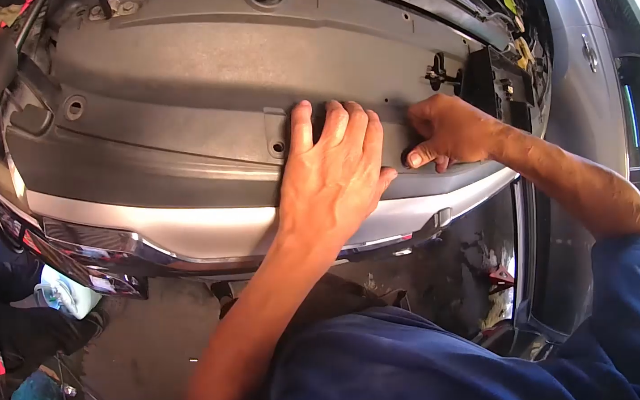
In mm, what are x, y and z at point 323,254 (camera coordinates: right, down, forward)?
(3, 48, 235)

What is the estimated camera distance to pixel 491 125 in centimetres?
23.1

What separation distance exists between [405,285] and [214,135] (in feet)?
5.65

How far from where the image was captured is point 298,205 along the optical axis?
0.23 m

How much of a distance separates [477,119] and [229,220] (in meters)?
0.26

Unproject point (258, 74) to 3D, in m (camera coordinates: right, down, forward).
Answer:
(-0.061, -0.122, 0.241)

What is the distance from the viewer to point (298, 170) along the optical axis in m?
0.23

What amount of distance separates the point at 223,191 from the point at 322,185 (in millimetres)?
85

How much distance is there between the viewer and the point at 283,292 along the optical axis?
22.8 centimetres

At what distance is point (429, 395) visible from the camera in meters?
0.15

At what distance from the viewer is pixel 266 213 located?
257 mm

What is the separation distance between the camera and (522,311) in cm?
152.4

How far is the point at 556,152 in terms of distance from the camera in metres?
0.19

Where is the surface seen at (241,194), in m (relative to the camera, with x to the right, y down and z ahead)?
(-0.069, -0.005, 0.234)

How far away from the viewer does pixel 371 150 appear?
240 mm
